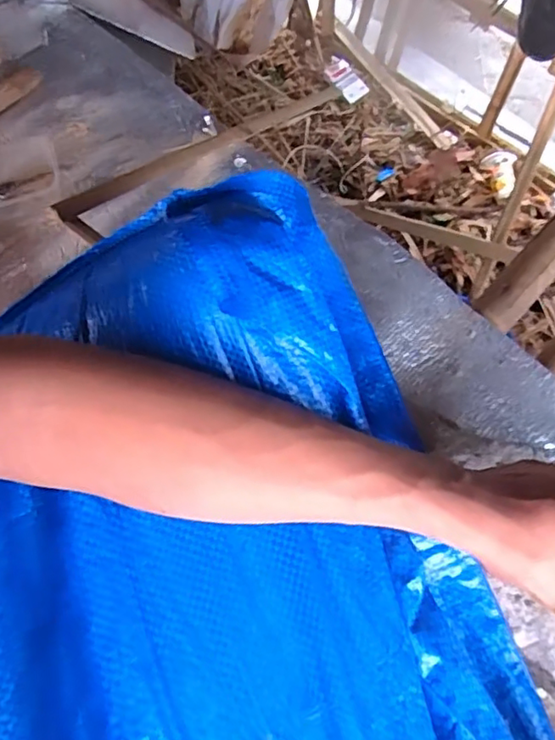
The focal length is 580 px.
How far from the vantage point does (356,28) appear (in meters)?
1.240

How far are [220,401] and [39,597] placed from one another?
15.7 centimetres

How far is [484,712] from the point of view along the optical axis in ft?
1.264

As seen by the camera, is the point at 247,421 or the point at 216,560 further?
the point at 216,560

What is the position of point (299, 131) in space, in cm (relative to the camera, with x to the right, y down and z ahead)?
(4.7, -51.1, 119.2)

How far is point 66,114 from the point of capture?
0.635m

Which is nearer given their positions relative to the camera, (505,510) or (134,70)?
(505,510)

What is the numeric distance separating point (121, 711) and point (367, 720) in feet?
0.432

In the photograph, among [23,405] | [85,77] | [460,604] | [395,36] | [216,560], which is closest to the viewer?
[23,405]

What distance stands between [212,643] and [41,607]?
0.098 metres

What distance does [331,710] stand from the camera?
351 millimetres

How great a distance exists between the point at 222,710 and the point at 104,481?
0.467 ft

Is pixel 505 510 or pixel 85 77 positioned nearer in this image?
pixel 505 510

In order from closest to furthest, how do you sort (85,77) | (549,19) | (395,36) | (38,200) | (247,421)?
(247,421), (38,200), (85,77), (549,19), (395,36)

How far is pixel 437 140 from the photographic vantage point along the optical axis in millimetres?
1239

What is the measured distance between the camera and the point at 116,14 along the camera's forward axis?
984mm

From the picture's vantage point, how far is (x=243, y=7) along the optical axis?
1156 millimetres

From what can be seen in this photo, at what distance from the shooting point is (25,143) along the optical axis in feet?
1.942

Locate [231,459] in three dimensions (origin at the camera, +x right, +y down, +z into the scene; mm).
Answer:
(-25, 43, 304)

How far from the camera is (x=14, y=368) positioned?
10.07 inches

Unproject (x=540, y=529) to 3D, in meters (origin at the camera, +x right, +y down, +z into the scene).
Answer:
(0.148, 0.087, 0.368)

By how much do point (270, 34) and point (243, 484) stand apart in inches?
42.75

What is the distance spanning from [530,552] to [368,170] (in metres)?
0.956
